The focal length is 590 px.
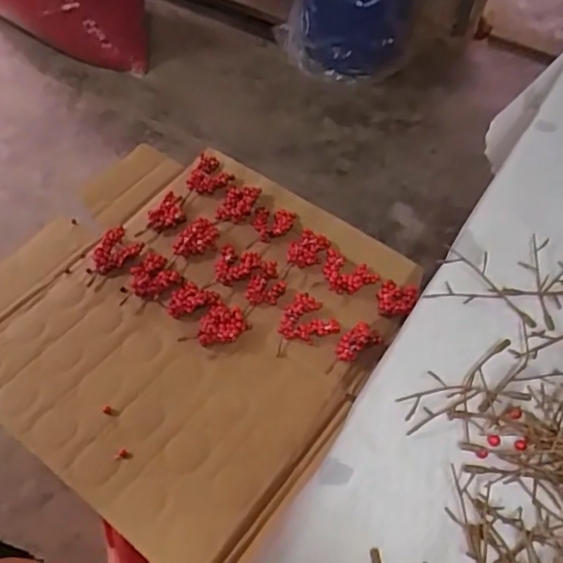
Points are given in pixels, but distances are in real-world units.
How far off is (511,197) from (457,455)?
23.0 centimetres

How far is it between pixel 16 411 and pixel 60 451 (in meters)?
0.07

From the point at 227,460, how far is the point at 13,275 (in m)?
0.39

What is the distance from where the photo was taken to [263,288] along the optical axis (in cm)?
76.4

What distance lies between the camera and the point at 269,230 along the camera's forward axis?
0.82 metres

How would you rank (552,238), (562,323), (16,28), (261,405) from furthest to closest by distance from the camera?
(16,28), (261,405), (552,238), (562,323)

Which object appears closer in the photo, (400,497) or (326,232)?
(400,497)

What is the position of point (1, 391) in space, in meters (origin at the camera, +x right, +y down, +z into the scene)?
(-0.317, 0.125, 0.674)

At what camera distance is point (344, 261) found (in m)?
0.80

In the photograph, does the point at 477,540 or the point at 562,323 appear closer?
the point at 477,540

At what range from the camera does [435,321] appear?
0.42 m

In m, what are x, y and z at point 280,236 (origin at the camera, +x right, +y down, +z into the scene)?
(-0.002, -0.063, 0.821)

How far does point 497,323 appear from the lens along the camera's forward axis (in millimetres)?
423

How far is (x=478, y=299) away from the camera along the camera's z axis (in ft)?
1.44

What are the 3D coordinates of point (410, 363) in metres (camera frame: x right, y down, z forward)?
(0.086, 0.055, 0.395)

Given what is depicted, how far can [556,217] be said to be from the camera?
48.5 centimetres

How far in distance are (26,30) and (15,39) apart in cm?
5.9

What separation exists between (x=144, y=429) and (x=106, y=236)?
294 mm

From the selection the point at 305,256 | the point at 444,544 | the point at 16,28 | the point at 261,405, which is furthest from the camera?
the point at 16,28

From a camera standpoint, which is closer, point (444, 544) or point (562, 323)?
point (444, 544)

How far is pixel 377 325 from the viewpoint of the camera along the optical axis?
0.74 meters

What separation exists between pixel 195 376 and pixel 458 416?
37.7 centimetres

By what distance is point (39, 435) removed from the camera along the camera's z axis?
0.64 meters
